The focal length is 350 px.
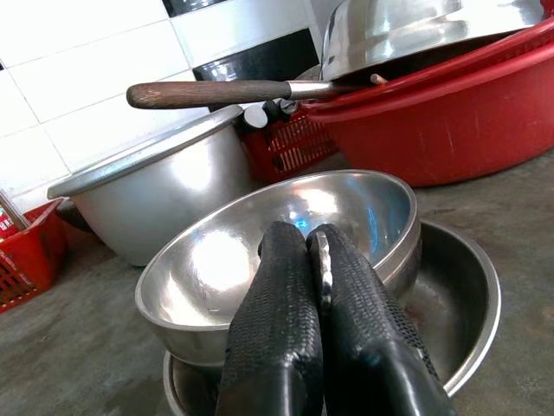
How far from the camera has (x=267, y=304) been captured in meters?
0.062

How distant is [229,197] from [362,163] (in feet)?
0.481

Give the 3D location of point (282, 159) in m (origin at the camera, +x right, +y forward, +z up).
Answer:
(0.004, 0.508, 0.065)

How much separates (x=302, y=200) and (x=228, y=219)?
0.175ft

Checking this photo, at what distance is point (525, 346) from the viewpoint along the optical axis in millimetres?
148

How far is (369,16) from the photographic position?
1.011 feet

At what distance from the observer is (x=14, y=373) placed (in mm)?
281

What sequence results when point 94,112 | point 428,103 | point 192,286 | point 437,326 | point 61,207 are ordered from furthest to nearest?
point 94,112
point 61,207
point 428,103
point 192,286
point 437,326

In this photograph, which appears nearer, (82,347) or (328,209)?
(328,209)

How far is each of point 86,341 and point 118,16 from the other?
0.574m

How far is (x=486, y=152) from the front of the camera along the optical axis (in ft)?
0.898

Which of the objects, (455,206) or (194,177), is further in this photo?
(194,177)

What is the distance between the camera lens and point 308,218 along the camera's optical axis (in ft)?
0.763

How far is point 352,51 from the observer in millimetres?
308

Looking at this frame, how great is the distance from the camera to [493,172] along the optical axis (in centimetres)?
29.8

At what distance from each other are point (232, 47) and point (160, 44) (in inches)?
5.41

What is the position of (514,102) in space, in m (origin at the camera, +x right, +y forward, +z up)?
(0.165, 0.248, 0.071)

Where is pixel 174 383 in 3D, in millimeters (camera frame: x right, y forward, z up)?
(-51, 168, -86)

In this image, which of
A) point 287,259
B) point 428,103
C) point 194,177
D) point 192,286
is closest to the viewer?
point 287,259

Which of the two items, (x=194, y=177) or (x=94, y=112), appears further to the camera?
(x=94, y=112)

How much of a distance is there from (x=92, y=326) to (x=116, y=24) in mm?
546

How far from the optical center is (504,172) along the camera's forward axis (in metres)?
0.293

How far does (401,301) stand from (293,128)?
376 mm
